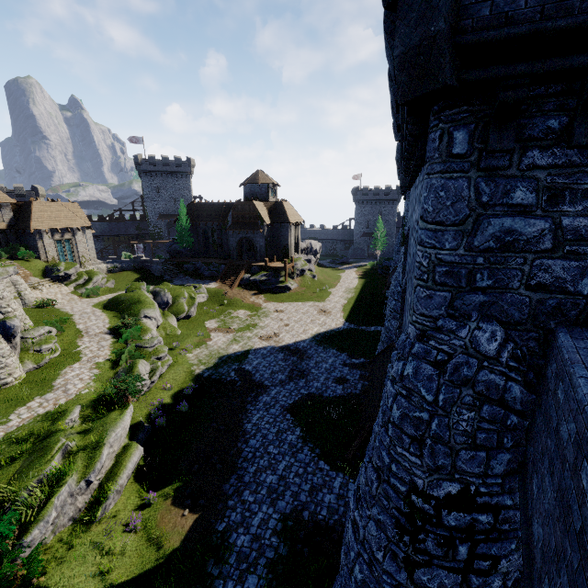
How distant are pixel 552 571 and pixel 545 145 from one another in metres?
5.17

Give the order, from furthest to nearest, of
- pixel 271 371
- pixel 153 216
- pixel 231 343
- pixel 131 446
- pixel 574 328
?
pixel 153 216
pixel 231 343
pixel 271 371
pixel 131 446
pixel 574 328

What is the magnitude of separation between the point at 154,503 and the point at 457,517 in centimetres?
1274

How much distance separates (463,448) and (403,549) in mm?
2547

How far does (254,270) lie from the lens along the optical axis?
43.4 metres

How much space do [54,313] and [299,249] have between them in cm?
3511

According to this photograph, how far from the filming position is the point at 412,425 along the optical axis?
5422 mm

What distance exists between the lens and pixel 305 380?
71.8 feet

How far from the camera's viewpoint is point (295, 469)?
14.4 m

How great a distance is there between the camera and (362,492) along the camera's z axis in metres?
7.11

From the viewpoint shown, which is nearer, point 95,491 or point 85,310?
point 95,491

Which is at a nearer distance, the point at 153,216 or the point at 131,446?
the point at 131,446

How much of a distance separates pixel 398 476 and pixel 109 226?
71.7 m

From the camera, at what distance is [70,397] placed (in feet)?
53.5

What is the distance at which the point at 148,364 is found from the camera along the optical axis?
1984 cm

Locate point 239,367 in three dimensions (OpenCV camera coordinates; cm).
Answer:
(-430, 574, 2311)

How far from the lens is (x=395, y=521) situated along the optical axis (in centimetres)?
593

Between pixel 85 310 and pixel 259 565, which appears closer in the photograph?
pixel 259 565

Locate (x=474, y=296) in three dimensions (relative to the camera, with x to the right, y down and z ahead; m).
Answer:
(3.10, 0.04, 5.05)

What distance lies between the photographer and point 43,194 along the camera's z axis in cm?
5403

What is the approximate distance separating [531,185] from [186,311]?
3265 centimetres

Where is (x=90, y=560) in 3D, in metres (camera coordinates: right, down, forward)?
(-6.98, 9.15, 10.08)

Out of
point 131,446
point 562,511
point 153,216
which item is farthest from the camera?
point 153,216
